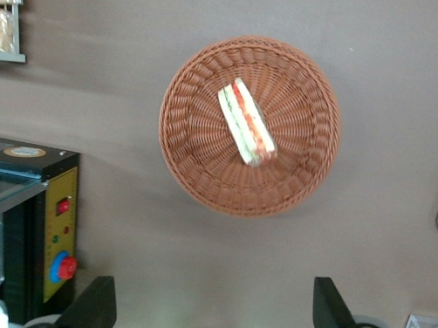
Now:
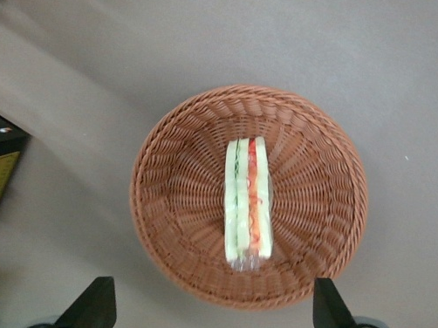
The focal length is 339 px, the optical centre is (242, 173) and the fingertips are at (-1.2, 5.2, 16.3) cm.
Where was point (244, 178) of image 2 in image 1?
[237, 108]
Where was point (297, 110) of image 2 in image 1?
[253, 45]
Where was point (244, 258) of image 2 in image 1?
[257, 157]
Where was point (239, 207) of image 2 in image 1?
[241, 127]
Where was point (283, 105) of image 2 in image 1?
[242, 46]
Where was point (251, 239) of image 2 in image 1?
[257, 142]
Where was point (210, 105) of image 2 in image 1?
[193, 69]
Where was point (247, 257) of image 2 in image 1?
[258, 155]
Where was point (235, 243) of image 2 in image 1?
[246, 149]
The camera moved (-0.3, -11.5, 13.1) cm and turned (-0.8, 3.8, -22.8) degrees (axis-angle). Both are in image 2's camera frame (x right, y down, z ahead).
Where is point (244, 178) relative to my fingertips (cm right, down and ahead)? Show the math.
Match in image 1: (237, 108)
Lens distortion: small
Without the rotation = (237, 108) rotated by (0.8, -3.8, 22.8) degrees = (242, 102)
Parallax in y = 102 - 178 = -76 px
Pixels from centre = 102 - 173 = -71 px
Depth = (focal length * move down - pixels from centre * move ahead) / parallax = (339 * (-11.5) - (-71) * 13.1) / (-76) = (-3898.5 - (-930.1)) / (-76) = -2968.4 / (-76) = 39.1 cm
Right of the camera = (x - centre x) * depth / focal length = (244 - 242) * 39.1 / 339 = 0.2 cm
Down from the camera = (y - centre y) * depth / focal length = (178 - 173) * 39.1 / 339 = 0.6 cm
Offset = (right, down, depth) - fingertips = (0.2, 0.6, 39.1) - (-1.2, 5.2, 16.3) = (1.4, -4.6, 22.8) cm
Between the fingers? no
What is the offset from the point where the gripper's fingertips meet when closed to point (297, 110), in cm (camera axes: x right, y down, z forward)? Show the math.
Match in image 1: (253, 45)
Lens distortion: small
Without the rotation = (253, 45) rotated by (0.8, -3.8, 22.8) degrees = (281, 50)
Parallax in y = 50 - 110 = -60 px
Pixels from centre = 50 - 173 = -123 px
Depth = (focal length * move down - pixels from centre * move ahead) / parallax = (339 * (-11.5) - (-123) * 13.1) / (-60) = (-3898.5 - (-1611.3)) / (-60) = -2287.2 / (-60) = 38.1 cm
Right of the camera = (x - centre x) * depth / focal length = (297 - 242) * 38.1 / 339 = 6.2 cm
Down from the camera = (y - centre y) * depth / focal length = (110 - 173) * 38.1 / 339 = -7.1 cm
Offset = (right, down, depth) - fingertips = (6.2, -7.1, 38.1) - (-1.2, 5.2, 16.3) = (7.4, -12.3, 21.8) cm
Between the fingers? no
